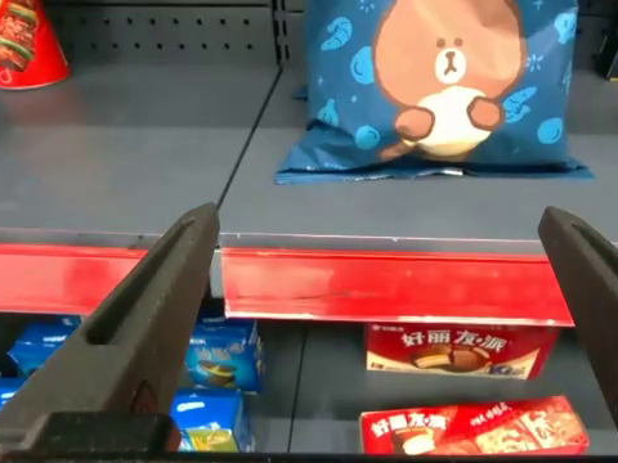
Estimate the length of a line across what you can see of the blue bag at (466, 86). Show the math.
True size ≈ 17.2 cm
Edges: (308, 91), (569, 84)
Size in pixels = √((569 - 308)² + (91 - 84)²) = 261 px
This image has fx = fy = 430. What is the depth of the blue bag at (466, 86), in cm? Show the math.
Distance = focal length × true size / size in pixels = 430 × 17.2 / 261 = 28.3 cm
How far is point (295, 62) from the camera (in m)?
0.47
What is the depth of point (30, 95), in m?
0.39
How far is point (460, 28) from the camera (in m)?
0.26
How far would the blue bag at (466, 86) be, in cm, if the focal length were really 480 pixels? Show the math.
Distance = focal length × true size / size in pixels = 480 × 17.2 / 261 = 31.6 cm
